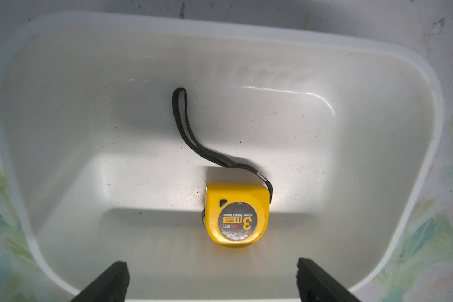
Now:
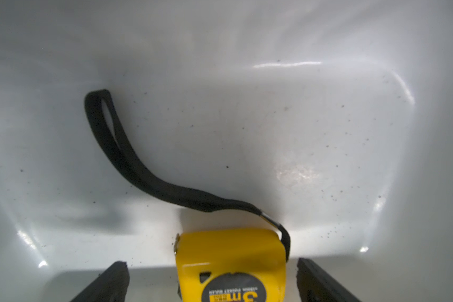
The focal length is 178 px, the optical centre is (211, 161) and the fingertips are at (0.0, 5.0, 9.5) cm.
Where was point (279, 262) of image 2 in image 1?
[266, 201]
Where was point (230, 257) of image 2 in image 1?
[239, 192]
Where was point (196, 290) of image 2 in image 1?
[216, 212]
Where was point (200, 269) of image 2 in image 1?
[221, 197]
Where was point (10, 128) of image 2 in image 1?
[119, 101]
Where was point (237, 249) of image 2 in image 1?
[242, 189]
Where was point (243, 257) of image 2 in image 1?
[247, 193]
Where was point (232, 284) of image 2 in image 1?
[238, 211]
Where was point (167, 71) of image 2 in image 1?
[217, 83]
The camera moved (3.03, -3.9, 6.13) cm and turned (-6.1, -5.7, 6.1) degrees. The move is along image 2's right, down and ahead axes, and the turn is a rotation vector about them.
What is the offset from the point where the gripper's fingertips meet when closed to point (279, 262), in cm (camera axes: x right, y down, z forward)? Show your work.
In image 1: (266, 201)
Lens distortion: small
With the camera's turn undone = (266, 201) rotated by (6.1, 5.7, -6.1) degrees = (288, 176)
Disparity in y = 176 - 262 = -86 px
Pixels from centre = 176 - 161 = 15 px
Depth = (focal length × move down - pixels from centre × move ahead) / disparity = (178 × (-3.9) - 15 × 6.13) / (-86) = (-694.2 - 91.95) / (-86) = -786.15 / (-86) = 9.1 cm
Right of the camera ≈ 3.5 cm
Down from the camera ≈ 4.8 cm
From the fingertips = (right, down, depth) - fingertips = (3.5, 4.8, 9.1) - (0.0, 5.0, 9.5) = (3.5, -0.2, -0.4) cm
Between the fingers? maybe
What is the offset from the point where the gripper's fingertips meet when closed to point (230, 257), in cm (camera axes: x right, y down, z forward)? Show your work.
In image 1: (239, 192)
Lens distortion: small
With the camera's turn undone = (239, 192) rotated by (6.1, 5.7, -6.1) degrees = (259, 169)
Disparity in y = 169 - 257 = -88 px
Pixels from centre = 169 - 161 = 8 px
Depth = (focal length × move down - pixels from centre × move ahead) / disparity = (178 × (-3.9) - 8 × 6.13) / (-88) = (-694.2 - 49.04) / (-88) = -743.24 / (-88) = 8.4 cm
Right of the camera ≈ 0.9 cm
Down from the camera ≈ 4.3 cm
From the fingertips = (right, down, depth) - fingertips = (0.9, 4.3, 8.4) - (0.0, 5.0, 9.5) = (0.9, -0.7, -1.1) cm
Between the fingers? maybe
